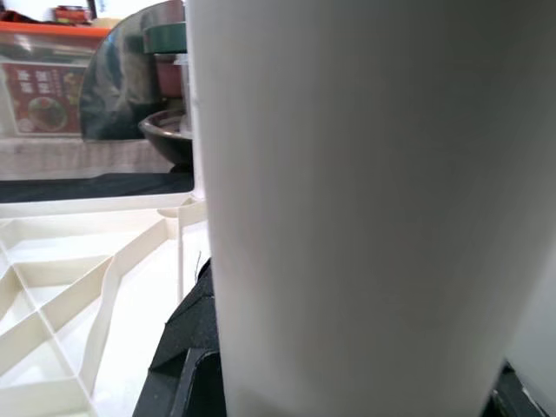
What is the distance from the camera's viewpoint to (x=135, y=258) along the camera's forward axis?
39.7 centimetres

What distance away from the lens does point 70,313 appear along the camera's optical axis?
1.049 ft

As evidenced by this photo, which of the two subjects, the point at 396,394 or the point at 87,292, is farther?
the point at 87,292

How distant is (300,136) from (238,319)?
0.108 ft

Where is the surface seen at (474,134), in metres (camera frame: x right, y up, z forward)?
(0.022, 0.008, 0.039)

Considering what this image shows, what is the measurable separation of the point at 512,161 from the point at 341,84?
0.022 meters

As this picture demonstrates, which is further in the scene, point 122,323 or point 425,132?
point 122,323

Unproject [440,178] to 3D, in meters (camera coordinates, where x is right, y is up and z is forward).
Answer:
(0.019, 0.003, 0.041)

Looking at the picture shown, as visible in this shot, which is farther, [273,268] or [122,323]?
[122,323]

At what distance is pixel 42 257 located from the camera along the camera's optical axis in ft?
1.324

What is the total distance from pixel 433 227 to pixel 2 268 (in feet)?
1.475

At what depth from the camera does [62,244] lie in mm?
429

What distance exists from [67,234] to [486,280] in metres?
0.500

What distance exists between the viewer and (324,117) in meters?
0.041

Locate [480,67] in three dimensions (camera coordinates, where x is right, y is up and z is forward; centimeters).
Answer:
(2.2, 1.5, 3.8)

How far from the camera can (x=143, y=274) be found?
377mm

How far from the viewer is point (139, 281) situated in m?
0.367

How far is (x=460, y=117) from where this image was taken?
0.039m

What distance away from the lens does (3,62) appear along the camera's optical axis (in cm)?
84.4
